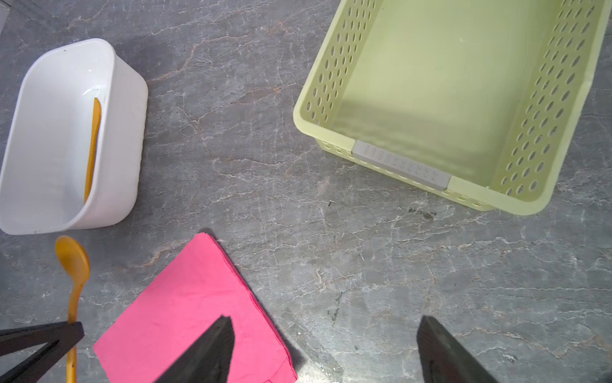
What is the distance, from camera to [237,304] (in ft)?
0.947

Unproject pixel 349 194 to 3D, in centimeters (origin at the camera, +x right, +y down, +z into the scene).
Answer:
(5.3, 0.3, 27.9)

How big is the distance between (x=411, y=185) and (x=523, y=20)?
0.719ft

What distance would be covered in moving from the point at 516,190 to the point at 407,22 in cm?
22.9

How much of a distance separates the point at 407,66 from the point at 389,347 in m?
0.296

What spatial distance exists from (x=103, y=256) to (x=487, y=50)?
1.819ft

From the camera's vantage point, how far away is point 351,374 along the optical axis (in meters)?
0.244

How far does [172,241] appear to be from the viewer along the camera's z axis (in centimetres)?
33.4

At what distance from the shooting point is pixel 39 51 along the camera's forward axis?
0.501 m

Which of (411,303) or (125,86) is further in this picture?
(125,86)

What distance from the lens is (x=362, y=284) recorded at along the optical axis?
0.842 ft

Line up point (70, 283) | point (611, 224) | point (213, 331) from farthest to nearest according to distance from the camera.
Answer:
1. point (70, 283)
2. point (611, 224)
3. point (213, 331)

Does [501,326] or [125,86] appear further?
[125,86]

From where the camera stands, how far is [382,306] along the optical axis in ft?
0.810

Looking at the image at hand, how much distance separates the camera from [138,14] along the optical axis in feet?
1.461

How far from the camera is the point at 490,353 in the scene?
0.213 meters

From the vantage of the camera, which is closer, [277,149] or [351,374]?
[351,374]

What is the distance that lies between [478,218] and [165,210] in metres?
0.386

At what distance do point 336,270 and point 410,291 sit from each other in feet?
0.263

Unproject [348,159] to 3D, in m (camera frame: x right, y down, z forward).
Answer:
(0.051, -0.035, 0.277)

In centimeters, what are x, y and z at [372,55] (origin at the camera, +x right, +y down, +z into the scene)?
(8.5, -16.1, 29.9)

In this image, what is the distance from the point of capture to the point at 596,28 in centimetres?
16.6

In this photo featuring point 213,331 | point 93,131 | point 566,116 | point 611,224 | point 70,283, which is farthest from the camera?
point 93,131
